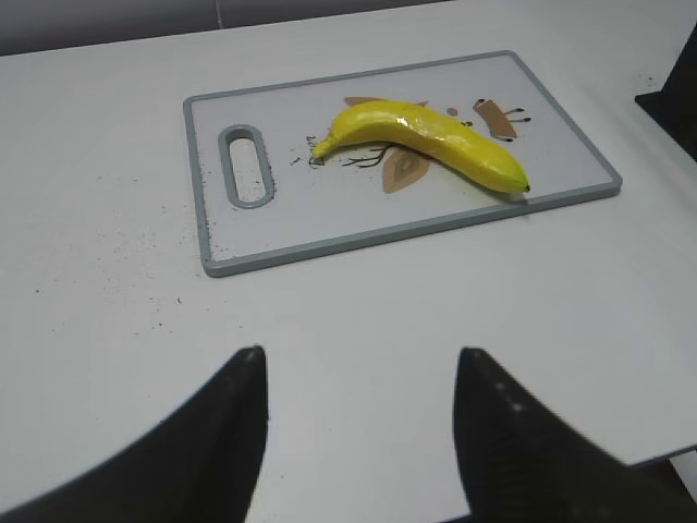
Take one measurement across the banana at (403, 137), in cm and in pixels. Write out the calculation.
Physical span ≈ 15.5 cm
Endpoints: (332, 125), (514, 158)
Span in the image = sqrt((514 - 332)^2 + (158 - 125)^2) = 185 px
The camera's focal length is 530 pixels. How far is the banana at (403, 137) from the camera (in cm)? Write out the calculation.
Depth = focal length * physical span / span in the image = 530 * 15.5 / 185 = 44.4 cm
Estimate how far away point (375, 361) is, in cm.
35.2
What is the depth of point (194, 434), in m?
0.08
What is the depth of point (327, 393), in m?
0.34
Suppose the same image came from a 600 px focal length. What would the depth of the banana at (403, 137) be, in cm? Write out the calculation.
Depth = focal length * physical span / span in the image = 600 * 15.5 / 185 = 50.3 cm
